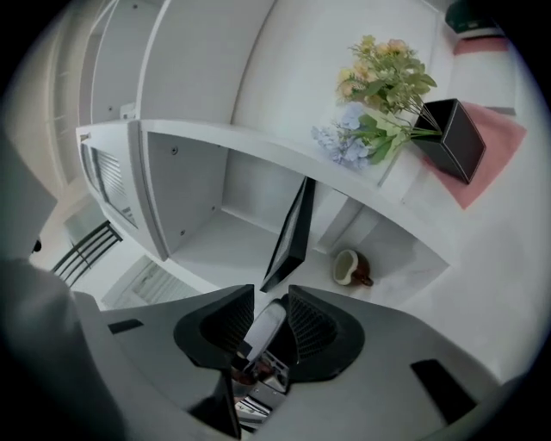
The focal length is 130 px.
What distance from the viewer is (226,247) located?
0.328 meters

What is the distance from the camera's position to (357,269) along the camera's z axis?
10.64 inches

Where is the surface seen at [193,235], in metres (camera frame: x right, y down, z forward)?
(-0.218, 0.041, 0.317)

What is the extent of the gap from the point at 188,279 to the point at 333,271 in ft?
4.314

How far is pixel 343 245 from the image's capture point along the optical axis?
0.396 m

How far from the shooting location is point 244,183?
386 mm

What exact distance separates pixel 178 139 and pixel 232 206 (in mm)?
290

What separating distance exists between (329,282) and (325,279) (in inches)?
0.49

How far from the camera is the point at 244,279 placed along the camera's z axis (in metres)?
0.275

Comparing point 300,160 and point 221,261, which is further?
point 221,261

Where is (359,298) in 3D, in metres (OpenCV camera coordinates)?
(0.222, 0.204, 0.274)

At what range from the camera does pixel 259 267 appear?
0.313 meters

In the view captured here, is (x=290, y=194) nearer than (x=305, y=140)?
No

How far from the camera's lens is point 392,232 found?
0.256m

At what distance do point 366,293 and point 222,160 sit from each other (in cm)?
51.0

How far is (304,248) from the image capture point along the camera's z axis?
0.366 ft

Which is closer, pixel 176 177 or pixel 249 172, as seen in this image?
pixel 176 177

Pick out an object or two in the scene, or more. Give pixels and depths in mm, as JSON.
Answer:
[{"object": "mug", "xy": [351, 267], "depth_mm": 278}]
